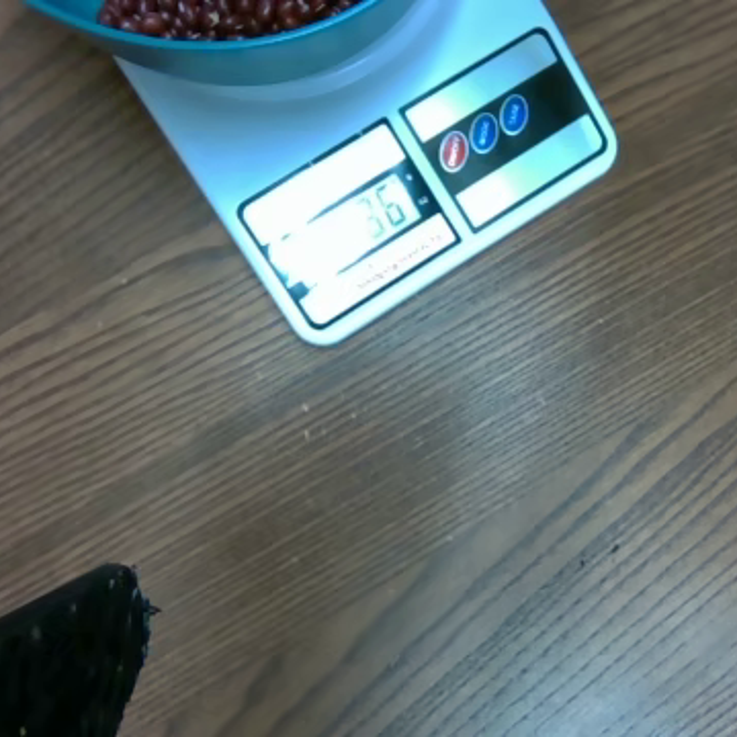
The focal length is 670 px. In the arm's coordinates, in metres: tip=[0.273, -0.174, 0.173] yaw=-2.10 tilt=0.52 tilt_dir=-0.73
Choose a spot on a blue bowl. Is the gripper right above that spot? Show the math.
Blue bowl: at (279, 58)
Going straight down, the gripper lands at: (418, 472)
Offset right in the image ≈ -0.046 m
Offset up in the image ≈ 0.133 m
Image right, in the arm's axes = (cos(yaw), sin(yaw)) = (cos(-2.10), sin(-2.10)) = (-0.505, -0.863)
Image up, in the arm's axes = (-sin(yaw), cos(yaw)) = (0.863, -0.505)
Move = offset right × image right + offset up × image up = -0.046 × (-0.505, -0.863) + 0.133 × (0.863, -0.505) = (0.138, -0.027) m
Goal = tip + move = (0.273, -0.174) + (0.138, -0.027) = (0.411, -0.201) m
Length of the move = √(0.138² + (-0.027)²) = 0.141 m
Lined up (within 0.02 m)? 0.141 ≥ 0.02, so no
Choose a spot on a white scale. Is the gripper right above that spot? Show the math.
White scale: at (371, 166)
Going straight down, the gripper lands at: (418, 472)
Offset right in the image ≈ -0.020 m
Offset up in the image ≈ 0.120 m
Image right, in the arm's axes = (cos(yaw), sin(yaw)) = (cos(-2.10), sin(-2.10)) = (-0.505, -0.863)
Image up, in the arm's axes = (-sin(yaw), cos(yaw)) = (0.863, -0.505)
Move = offset right × image right + offset up × image up = -0.020 × (-0.505, -0.863) + 0.120 × (0.863, -0.505) = (0.114, -0.043) m
Goal = tip + move = (0.273, -0.174) + (0.114, -0.043) = (0.387, -0.217) m
Length of the move = √(0.114² + (-0.043)²) = 0.122 m
Lined up (within 0.02 m)? 0.122 ≥ 0.02, so no
